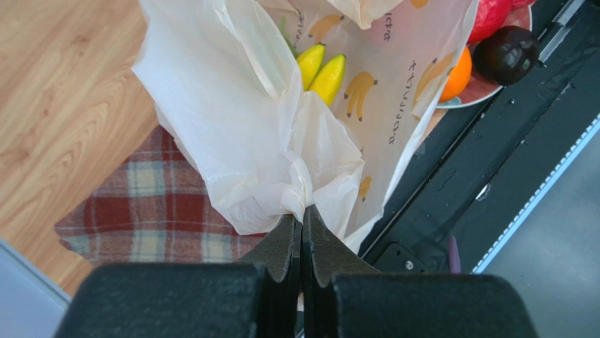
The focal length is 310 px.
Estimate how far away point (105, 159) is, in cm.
42.1
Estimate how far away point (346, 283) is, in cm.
3.4
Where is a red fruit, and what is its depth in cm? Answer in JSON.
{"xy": [484, 27], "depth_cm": 33.6}
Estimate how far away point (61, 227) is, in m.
0.354
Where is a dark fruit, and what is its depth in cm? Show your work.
Position in the image: (507, 53)
Endpoints: (492, 34), (522, 77)
Apparent size = sqrt((522 - 492)**2 + (77 - 34)**2) = 52 px
Real size ~ 6.0 cm
Distance = focal length * real size / apparent size = 310 * 6.0 / 52 = 35.8 cm
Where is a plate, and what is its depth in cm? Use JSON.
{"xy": [479, 91], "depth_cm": 37.9}
